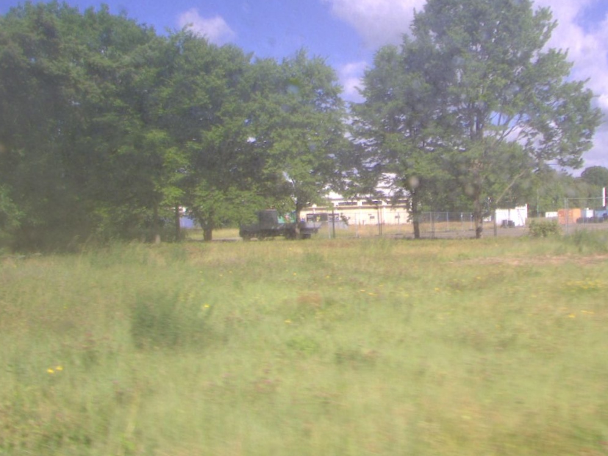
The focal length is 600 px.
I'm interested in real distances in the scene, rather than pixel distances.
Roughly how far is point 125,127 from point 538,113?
64.5 feet

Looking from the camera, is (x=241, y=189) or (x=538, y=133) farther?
(x=241, y=189)

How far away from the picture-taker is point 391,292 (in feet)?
35.1

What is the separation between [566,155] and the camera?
24.5 metres

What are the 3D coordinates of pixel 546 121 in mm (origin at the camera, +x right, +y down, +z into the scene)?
(9932, -4231, 23770)

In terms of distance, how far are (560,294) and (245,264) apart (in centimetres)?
803

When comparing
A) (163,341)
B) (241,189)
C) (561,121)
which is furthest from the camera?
(241,189)

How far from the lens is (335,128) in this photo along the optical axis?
107ft

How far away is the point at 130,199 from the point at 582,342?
29.5m

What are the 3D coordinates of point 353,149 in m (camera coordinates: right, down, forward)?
(2.51, -3.73, 29.67)

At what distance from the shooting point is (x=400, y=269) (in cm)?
1440

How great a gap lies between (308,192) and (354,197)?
5.03 m

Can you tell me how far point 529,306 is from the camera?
836cm

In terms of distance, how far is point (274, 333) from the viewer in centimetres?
727

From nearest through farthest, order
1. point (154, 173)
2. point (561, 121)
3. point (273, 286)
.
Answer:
point (273, 286), point (561, 121), point (154, 173)

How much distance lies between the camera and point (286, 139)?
2926 cm

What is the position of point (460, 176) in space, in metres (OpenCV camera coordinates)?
(6.45, -2.04, 24.16)

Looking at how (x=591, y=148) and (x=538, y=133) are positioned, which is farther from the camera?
(x=538, y=133)

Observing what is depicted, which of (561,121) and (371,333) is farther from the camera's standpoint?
(561,121)

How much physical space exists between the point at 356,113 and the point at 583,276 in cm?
1648

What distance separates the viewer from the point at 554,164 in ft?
81.2

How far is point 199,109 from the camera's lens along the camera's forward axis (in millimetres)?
31671

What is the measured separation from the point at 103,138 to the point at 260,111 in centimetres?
758
